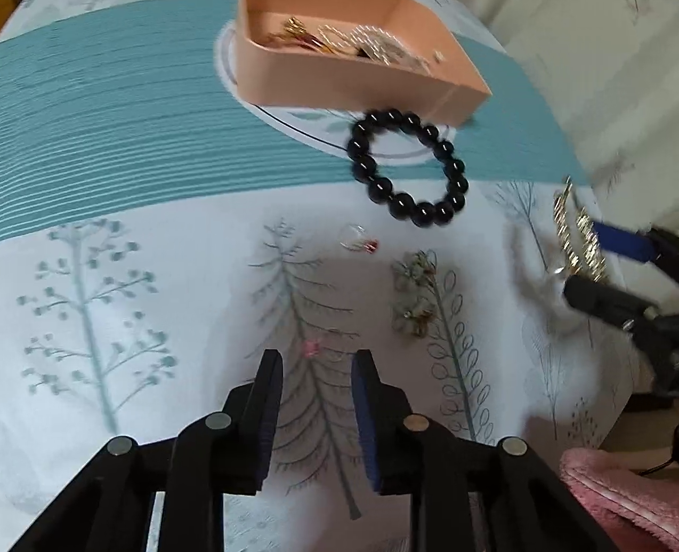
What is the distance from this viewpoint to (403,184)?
0.20 m

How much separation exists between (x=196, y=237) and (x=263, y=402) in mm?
95

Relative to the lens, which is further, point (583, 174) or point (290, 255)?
point (583, 174)

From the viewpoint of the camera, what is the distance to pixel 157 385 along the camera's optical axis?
0.12 meters

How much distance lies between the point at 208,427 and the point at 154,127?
6.49 inches

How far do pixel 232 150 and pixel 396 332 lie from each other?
13.4 cm

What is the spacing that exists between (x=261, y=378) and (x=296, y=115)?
16.1 centimetres

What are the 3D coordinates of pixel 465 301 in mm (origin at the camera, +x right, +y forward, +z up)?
(79, 194, -15)

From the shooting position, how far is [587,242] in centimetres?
16.9

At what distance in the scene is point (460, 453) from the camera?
0.07 m

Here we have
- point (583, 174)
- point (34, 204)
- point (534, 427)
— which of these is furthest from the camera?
point (583, 174)

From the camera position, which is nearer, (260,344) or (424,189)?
(260,344)

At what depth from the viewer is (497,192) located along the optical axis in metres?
0.24

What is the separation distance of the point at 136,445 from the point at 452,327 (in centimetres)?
17.1

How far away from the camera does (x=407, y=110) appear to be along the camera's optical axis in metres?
0.21

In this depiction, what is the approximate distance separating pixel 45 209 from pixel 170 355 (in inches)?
4.23

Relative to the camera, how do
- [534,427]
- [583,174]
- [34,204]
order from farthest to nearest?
1. [583,174]
2. [534,427]
3. [34,204]

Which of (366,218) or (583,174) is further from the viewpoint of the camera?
(583,174)

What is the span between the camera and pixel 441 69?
0.23 meters

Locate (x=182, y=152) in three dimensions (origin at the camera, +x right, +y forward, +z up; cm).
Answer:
(-8.5, 15.5, 6.8)

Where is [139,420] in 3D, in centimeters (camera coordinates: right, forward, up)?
(-8.7, 11.5, -6.4)

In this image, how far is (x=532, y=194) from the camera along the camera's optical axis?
0.854 feet

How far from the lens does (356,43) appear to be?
23.3 centimetres
